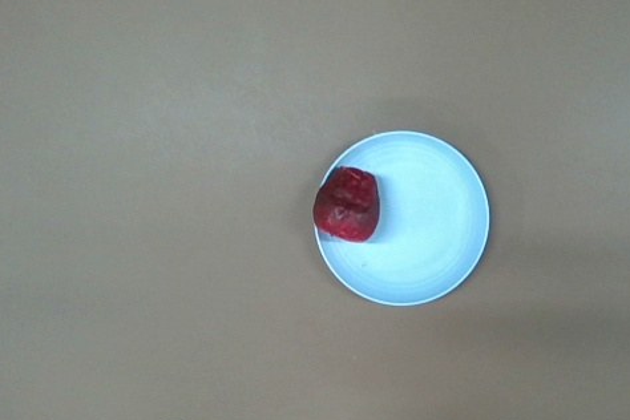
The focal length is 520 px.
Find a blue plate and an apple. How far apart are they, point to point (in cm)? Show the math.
Blue plate: at (432, 221), depth ≈ 59.8 cm
Apple: at (348, 202), depth ≈ 54.2 cm
Offset across the image ≈ 9.5 cm
Depth offset = 59.8 - 54.2 = 5.6 cm
Straight-line distance = √(offset across the image² + depth offset²) = √(9.5² + 5.6²) = 11.0 cm
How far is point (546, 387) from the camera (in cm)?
62.9
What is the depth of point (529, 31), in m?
0.566
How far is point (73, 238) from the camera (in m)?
0.631
